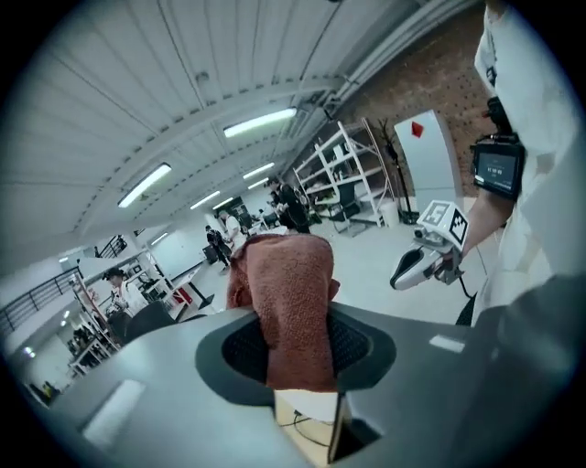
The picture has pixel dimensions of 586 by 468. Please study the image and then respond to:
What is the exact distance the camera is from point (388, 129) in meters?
1.736

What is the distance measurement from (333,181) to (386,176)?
46.82 inches

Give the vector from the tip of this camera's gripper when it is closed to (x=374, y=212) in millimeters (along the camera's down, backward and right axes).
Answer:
(-469, -2263, 1542)

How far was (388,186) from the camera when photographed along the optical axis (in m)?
2.373

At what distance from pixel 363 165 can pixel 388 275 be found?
2482 millimetres

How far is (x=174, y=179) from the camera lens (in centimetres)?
267.1

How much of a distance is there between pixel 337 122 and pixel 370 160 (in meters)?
1.228

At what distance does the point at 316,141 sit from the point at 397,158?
2603 millimetres

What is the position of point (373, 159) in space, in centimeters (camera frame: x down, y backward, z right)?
(-154.7, -240.4, 164.8)

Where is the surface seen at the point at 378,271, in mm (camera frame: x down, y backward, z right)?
(469, -1530, 1067)

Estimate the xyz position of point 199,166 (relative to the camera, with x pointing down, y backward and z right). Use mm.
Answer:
(-1719, -2900, -2371)

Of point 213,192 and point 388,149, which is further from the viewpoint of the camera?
point 213,192

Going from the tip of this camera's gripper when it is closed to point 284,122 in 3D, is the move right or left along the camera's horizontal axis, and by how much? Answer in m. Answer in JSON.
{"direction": "left", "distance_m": 0.217}

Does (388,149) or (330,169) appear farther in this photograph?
(330,169)

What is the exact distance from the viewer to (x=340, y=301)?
1.446 meters

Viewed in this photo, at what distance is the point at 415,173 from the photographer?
1306mm

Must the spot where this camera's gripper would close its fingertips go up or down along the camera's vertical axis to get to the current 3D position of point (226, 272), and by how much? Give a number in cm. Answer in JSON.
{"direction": "down", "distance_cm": 116.0}

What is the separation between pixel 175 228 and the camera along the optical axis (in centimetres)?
447.5

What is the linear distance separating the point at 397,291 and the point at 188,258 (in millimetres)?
6382

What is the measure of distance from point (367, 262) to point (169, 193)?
502.0 centimetres

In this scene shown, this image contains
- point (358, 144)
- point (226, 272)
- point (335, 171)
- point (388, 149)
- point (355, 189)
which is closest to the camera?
point (388, 149)

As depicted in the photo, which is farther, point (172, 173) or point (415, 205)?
point (172, 173)

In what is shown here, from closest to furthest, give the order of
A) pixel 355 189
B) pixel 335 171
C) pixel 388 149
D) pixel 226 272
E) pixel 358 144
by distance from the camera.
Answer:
pixel 388 149
pixel 358 144
pixel 355 189
pixel 335 171
pixel 226 272

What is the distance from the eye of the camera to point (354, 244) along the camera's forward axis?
7.733 feet

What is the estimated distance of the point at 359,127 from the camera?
2.054m

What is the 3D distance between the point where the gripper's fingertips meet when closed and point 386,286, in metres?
1.636

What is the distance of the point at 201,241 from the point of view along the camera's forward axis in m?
4.927
